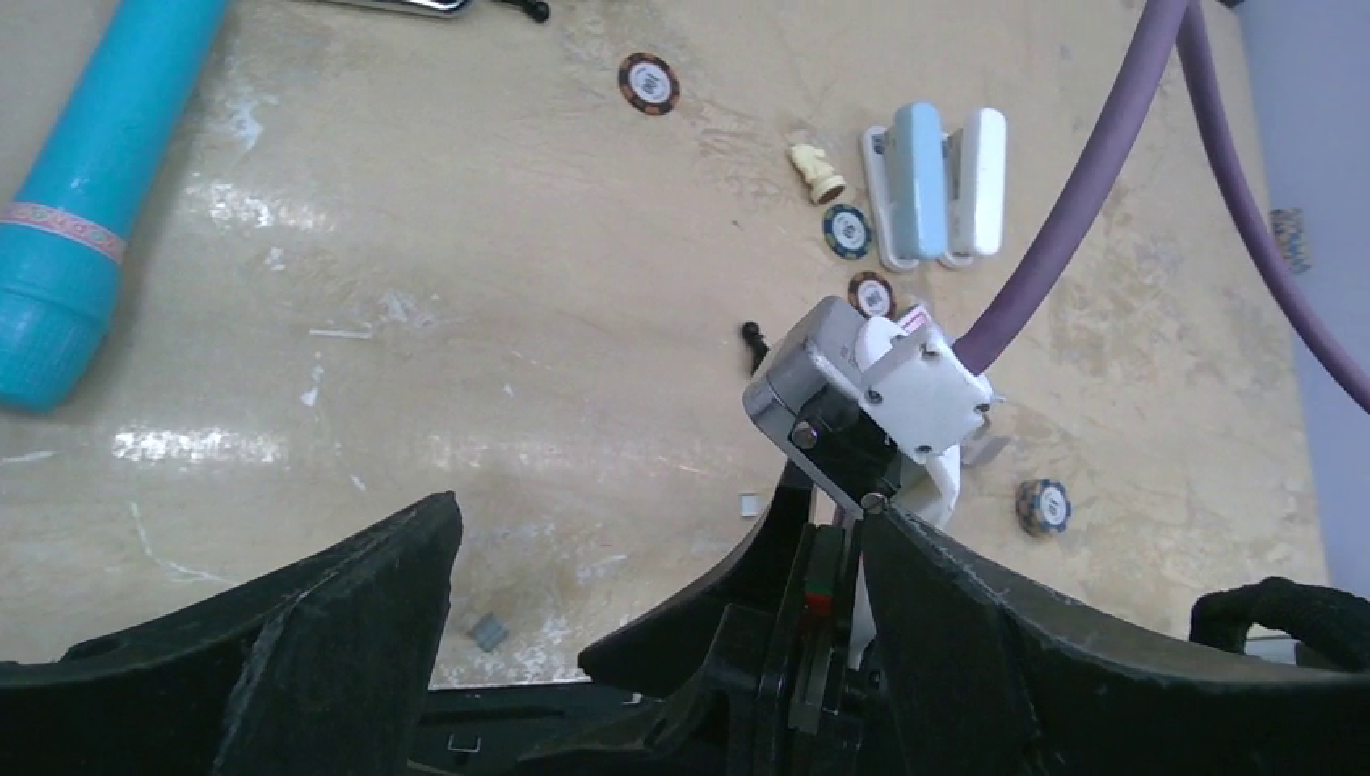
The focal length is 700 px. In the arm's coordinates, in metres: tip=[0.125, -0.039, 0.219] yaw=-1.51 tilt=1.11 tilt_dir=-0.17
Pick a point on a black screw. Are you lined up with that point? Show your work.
Black screw: at (752, 337)
Where the gripper would land if lowered straight down: (488, 530)
Offset right in the image ≈ 0.144 m
Offset up in the image ≈ 0.115 m
Image right, in the arm's axes = (cos(yaw), sin(yaw)) = (cos(-1.51), sin(-1.51)) = (0.061, -0.998)
Image up, in the arm's axes = (-sin(yaw), cos(yaw)) = (0.998, 0.061)
Move = offset right * image right + offset up * image up = 0.144 * (0.061, -0.998) + 0.115 * (0.998, 0.061) = (0.124, -0.137) m
Target = tip + move = (0.125, -0.039) + (0.124, -0.137) = (0.249, -0.176) m
Distance to move = sqrt(0.124^2 + (-0.137)^2) = 0.185 m
Lined up (within 0.02 m)? 0.185 >= 0.02, so no
